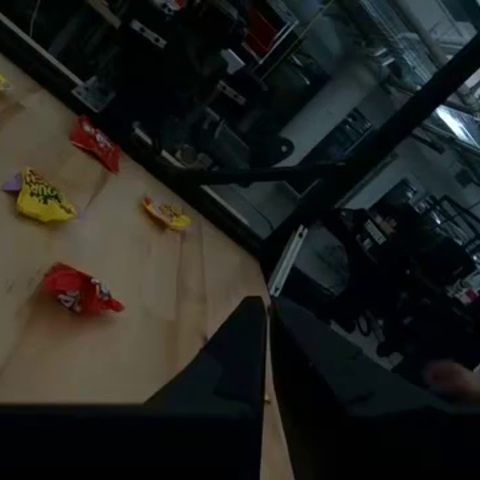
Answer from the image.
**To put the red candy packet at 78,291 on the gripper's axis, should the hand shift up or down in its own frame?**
down

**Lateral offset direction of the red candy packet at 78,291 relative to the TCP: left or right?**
left

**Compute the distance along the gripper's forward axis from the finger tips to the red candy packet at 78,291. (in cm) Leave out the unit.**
21.4

